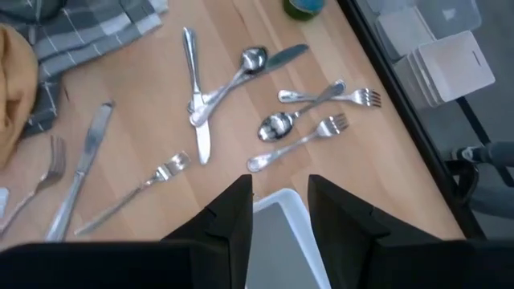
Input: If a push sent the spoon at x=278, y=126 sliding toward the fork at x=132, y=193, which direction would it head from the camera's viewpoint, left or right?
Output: Left.
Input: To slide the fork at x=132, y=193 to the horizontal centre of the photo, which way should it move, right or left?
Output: Right.
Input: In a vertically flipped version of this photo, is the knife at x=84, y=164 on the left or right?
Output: Left.
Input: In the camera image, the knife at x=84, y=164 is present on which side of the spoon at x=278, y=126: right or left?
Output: Left.
